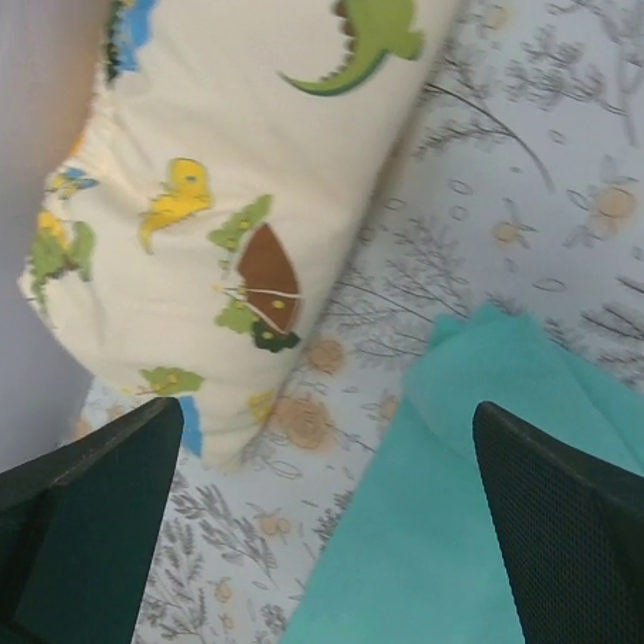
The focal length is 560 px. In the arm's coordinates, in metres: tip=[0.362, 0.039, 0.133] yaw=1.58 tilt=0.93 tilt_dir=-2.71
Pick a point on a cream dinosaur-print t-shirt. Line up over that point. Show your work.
Cream dinosaur-print t-shirt: pixel (241, 172)
Going straight down, the gripper lands at: (442, 375)
Gap right in the image ≈ -0.082 m
Gap up in the image ≈ 0.089 m
Image right, in the arm's axes = (cos(yaw), sin(yaw)) = (cos(1.58), sin(1.58)) = (-0.009, 1.000)
Image up, in the arm's axes = (-sin(yaw), cos(yaw)) = (-1.000, -0.009)
Move = gap right * image right + gap up * image up = -0.082 * (-0.009, 1.000) + 0.089 * (-1.000, -0.009) = (-0.088, -0.083) m
Goal = tip + move = (0.362, 0.039) + (-0.088, -0.083) = (0.274, -0.044) m
Length of the move = sqrt((-0.088)^2 + (-0.083)^2) = 0.121 m
Lined up to begin with (within 0.02 m)? 0.121 >= 0.02, so no
